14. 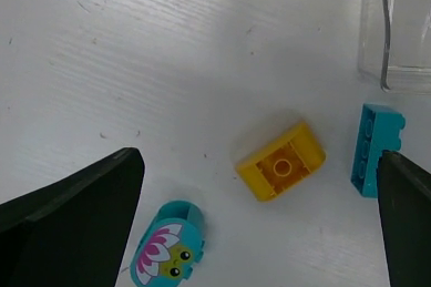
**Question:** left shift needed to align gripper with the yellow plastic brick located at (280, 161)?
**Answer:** no

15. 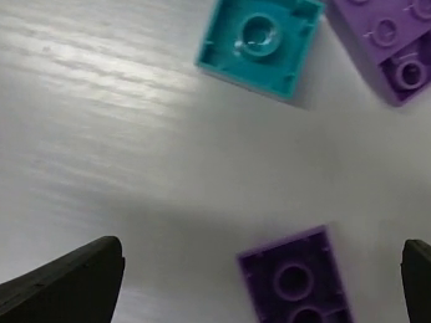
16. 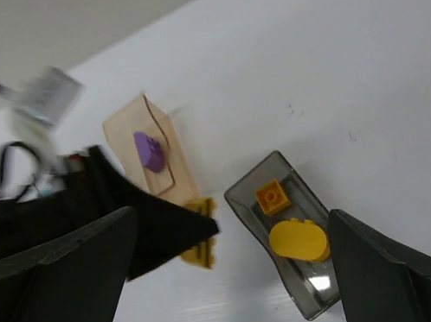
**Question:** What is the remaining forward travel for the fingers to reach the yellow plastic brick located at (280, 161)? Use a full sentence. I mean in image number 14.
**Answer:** The fingertips would draw level with the yellow plastic brick located at (280, 161) after a forward move of 8.9 cm.

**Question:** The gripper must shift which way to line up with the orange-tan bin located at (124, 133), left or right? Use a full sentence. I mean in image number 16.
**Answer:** To center on the orange-tan bin located at (124, 133), the arm must translate left.

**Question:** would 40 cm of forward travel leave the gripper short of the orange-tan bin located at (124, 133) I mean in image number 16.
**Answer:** no

